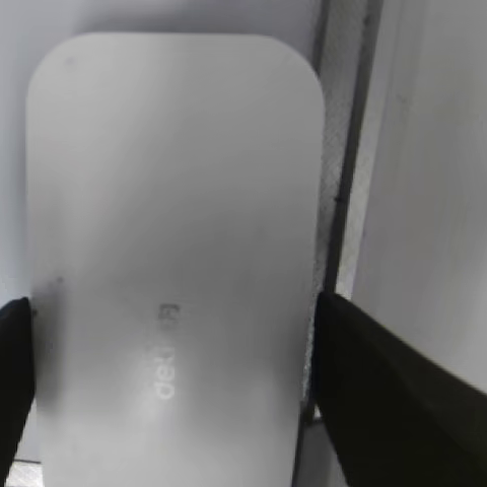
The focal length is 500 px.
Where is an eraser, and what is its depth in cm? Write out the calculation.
Pixel: (175, 223)
Edges: (30, 260), (314, 260)
Size in pixels = 314 - 30 = 284 px
Real size ≈ 6.3 cm
Distance = focal length × real size / size in pixels = 500 × 6.3 / 284 = 11.1 cm
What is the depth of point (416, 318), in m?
0.151
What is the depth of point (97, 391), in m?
0.115
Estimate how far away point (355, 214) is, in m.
0.140
